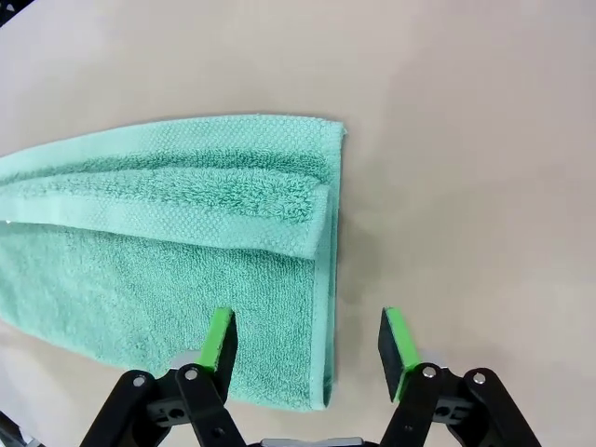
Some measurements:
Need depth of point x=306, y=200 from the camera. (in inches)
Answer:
5.7 in
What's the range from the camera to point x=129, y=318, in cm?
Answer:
20.7 cm
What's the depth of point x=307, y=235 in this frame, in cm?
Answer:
14.8 cm
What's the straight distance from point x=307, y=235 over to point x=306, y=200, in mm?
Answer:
15 mm
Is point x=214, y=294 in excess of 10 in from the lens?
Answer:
no
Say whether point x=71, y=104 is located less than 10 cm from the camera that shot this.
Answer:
no
